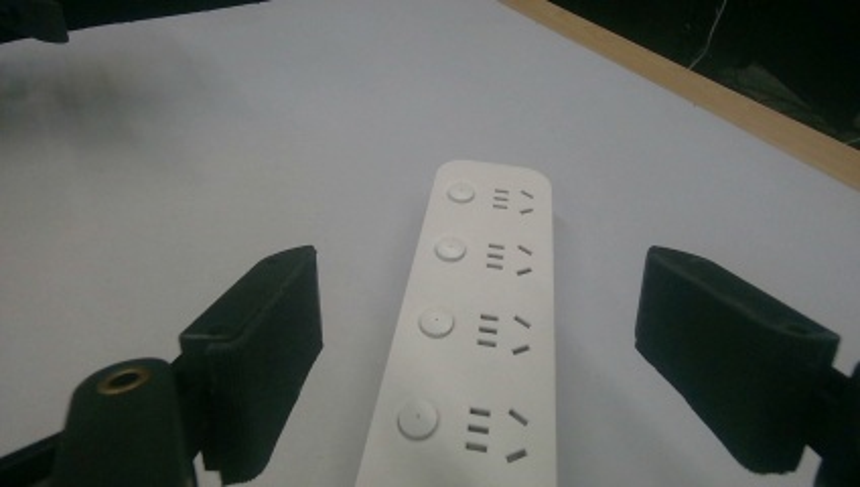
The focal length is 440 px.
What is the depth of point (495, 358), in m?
0.178
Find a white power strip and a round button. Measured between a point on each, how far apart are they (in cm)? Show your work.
White power strip: at (461, 433), depth ≈ 15.7 cm
Round button: at (418, 416), depth ≈ 16.0 cm
Gap across the image ≈ 1.6 cm
Depth gap = 16.0 − 15.7 = 0.3 cm
Total distance = √(gap across the image² + depth gap²) = √(1.6² + 0.3²) = 1.6 cm
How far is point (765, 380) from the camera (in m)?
0.069
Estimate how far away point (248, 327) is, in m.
0.067
